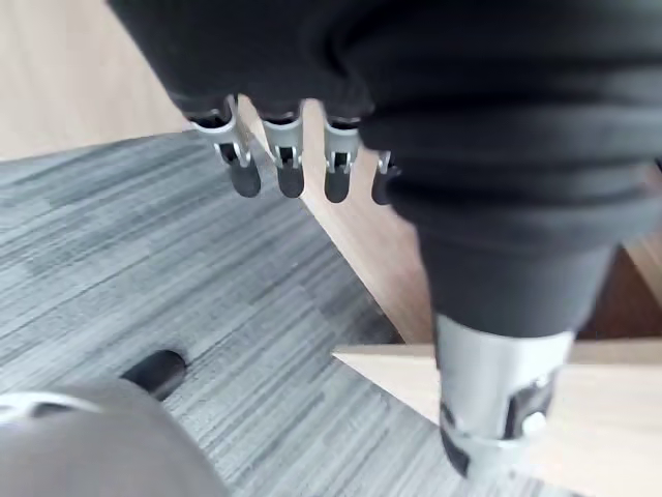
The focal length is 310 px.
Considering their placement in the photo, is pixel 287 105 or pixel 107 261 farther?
pixel 107 261

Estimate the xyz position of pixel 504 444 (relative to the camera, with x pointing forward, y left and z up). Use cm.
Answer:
(7.4, -3.9, -4.4)

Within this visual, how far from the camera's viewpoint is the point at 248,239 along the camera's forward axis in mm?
573

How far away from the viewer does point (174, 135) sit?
0.557m

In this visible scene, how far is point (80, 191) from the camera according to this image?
476mm

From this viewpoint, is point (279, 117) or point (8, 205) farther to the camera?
point (8, 205)

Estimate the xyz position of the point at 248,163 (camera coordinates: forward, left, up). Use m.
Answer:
(0.152, 0.044, 0.046)

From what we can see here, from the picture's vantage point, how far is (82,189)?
0.478m

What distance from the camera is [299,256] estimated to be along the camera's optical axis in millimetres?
610

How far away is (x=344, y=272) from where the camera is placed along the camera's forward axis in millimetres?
644

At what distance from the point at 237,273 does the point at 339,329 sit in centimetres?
22.0

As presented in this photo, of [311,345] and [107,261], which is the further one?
[311,345]

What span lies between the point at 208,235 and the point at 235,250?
0.166 ft

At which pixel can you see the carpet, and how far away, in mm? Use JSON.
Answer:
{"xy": [125, 269], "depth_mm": 480}

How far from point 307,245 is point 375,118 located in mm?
568

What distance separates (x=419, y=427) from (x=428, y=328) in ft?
0.647

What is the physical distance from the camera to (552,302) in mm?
52

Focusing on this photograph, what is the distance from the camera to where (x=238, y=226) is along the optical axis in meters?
0.570
